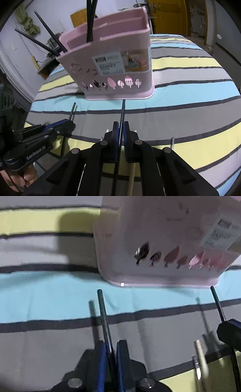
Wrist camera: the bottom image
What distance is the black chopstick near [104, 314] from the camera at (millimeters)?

Roughly 139 millimeters

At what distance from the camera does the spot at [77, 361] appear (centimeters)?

Roughly 12.2 centimeters

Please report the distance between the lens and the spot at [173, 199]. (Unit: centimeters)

Roughly 10.3 centimeters

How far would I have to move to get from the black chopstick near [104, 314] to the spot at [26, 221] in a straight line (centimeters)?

Roughly 14.0 centimeters

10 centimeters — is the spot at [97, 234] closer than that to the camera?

No

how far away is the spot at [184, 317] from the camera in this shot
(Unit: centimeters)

Roughly 16.6 centimeters

